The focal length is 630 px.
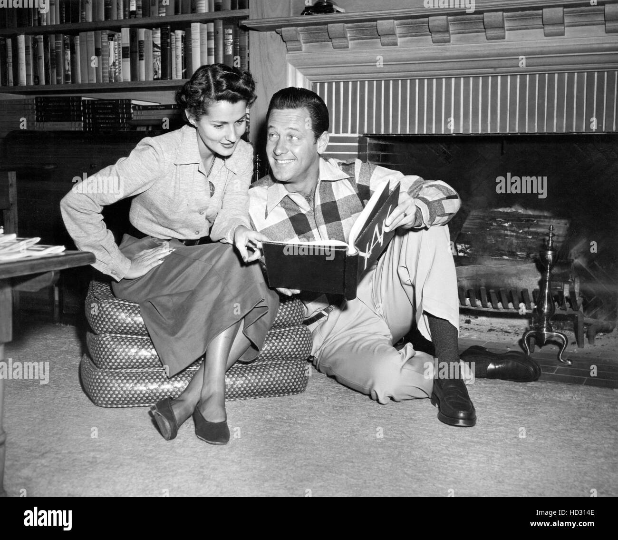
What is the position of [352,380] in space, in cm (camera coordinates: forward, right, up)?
(196, 13, -34)

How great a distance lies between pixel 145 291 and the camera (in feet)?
5.81

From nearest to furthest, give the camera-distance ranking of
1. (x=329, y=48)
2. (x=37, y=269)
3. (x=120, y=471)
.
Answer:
(x=37, y=269) → (x=120, y=471) → (x=329, y=48)

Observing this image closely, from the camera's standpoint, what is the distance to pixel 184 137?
1871 mm

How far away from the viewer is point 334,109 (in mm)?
2648

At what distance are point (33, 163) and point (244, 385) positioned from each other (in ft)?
5.18

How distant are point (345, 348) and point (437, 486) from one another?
2.17ft

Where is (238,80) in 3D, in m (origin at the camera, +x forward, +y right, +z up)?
(1.83, -0.20, 0.55)

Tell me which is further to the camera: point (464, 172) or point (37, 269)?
point (464, 172)

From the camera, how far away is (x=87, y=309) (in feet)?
6.01

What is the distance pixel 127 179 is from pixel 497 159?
1.64 metres

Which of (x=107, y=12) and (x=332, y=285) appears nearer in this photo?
(x=332, y=285)

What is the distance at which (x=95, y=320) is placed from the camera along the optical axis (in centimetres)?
180

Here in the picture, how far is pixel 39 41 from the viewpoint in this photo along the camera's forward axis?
119 inches

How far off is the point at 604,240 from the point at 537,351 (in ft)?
1.79

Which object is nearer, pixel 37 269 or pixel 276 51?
pixel 37 269

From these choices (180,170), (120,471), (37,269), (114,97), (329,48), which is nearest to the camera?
(37,269)

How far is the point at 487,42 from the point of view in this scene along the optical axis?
90.5 inches

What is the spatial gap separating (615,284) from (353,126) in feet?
4.10

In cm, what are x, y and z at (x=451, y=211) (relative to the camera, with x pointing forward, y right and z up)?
(182, 41, 17)

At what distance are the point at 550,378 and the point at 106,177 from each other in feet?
5.19

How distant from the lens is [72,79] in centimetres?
300

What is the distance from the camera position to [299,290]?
1.65m
